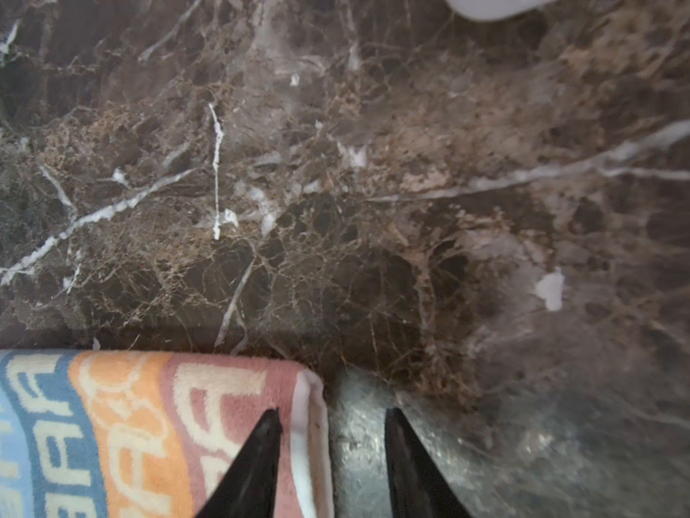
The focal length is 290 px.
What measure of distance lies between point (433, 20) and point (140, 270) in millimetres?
162

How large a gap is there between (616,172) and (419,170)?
5.5 cm

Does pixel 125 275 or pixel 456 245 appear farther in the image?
pixel 125 275

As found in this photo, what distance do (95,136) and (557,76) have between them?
7.96 inches

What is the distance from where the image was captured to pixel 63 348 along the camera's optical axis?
0.165 metres

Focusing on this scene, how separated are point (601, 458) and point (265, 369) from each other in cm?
11.4

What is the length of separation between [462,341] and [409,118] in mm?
75

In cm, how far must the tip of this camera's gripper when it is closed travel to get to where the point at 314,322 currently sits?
3.6

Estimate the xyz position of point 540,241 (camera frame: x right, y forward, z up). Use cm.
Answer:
(6.1, 9.4, 0.5)

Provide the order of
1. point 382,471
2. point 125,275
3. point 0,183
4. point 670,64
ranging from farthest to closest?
point 0,183 > point 125,275 > point 382,471 > point 670,64

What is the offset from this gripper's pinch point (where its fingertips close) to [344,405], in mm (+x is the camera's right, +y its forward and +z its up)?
(5, 22, -4)

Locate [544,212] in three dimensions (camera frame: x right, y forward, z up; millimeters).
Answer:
(62, 93, 14)

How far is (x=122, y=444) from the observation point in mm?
140

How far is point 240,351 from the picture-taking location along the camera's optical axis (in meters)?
0.129

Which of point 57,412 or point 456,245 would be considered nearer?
point 456,245

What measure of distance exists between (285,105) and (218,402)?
11.5cm

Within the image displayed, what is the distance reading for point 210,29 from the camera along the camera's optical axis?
12.2 centimetres

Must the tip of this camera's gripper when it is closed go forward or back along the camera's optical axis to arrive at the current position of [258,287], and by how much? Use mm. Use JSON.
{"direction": "forward", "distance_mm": 30}

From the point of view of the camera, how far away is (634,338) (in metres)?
0.089

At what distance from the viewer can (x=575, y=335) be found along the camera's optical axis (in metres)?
0.093

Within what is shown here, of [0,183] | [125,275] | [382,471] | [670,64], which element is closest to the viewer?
[670,64]

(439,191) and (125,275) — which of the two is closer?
(439,191)

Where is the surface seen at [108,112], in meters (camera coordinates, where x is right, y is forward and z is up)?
(-0.121, 0.142, 0.070)

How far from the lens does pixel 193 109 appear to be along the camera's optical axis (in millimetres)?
127

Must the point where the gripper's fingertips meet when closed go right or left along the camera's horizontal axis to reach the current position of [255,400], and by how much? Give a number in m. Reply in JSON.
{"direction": "left", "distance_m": 0.029}

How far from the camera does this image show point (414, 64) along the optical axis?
3.96 inches

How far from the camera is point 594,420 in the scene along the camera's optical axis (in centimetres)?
9.3
